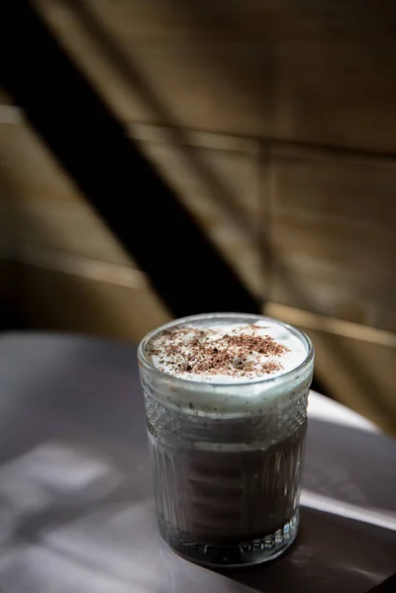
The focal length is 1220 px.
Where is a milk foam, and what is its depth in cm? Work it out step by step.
Position in the image: (229, 330)
Opposite edges: (148, 356), (306, 348)
Span in pixels = √((306 - 148)² + (356 - 348)²) = 158 px
Real span ≈ 7.6 cm
Distance = focal length × real span / span in pixels = 1220 × 7.6 / 158 = 58.7 cm
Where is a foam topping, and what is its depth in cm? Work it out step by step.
Position in the image: (226, 352)
Opposite edges: (147, 354), (305, 350)
Span in pixels = √((305 - 147)² + (354 - 350)²) = 158 px
Real span ≈ 7.4 cm
Distance = focal length × real span / span in pixels = 1220 × 7.4 / 158 = 57.1 cm
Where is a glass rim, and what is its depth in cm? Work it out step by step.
Position in the image: (221, 383)
Opposite edges: (138, 352), (314, 350)
Span in pixels = √((314 - 138)² + (352 - 350)²) = 176 px
Real span ≈ 8.1 cm
Distance = focal length × real span / span in pixels = 1220 × 8.1 / 176 = 56.1 cm
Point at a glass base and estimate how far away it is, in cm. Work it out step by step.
Position in the image: (235, 550)
Opposite edges: (172, 549), (293, 541)
Span in pixels = √((293 - 172)² + (549 - 541)²) = 121 px
Real span ≈ 5.5 cm
Distance = focal length × real span / span in pixels = 1220 × 5.5 / 121 = 55.5 cm
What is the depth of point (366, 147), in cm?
73.7
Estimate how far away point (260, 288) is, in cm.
83.4
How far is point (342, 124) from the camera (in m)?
0.74
